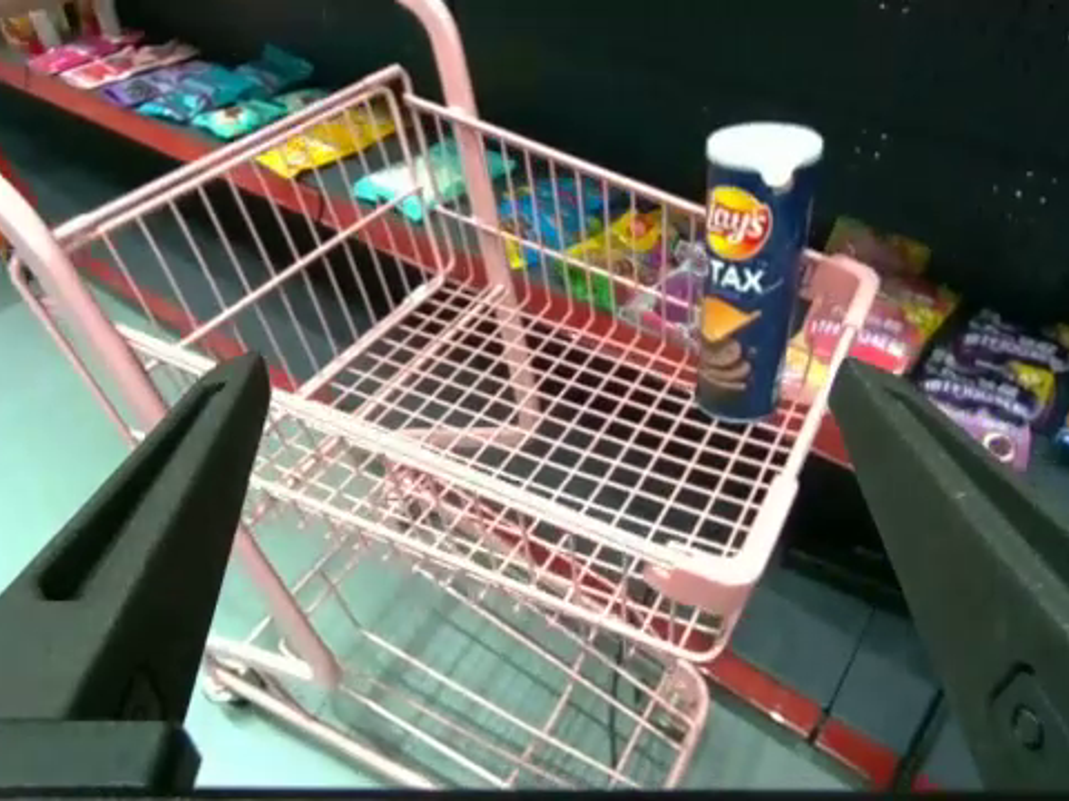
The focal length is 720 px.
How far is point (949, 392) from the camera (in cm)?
68.8
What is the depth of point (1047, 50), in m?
0.671
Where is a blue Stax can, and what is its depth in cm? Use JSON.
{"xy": [765, 154], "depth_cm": 43.7}
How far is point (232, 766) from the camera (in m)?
0.922
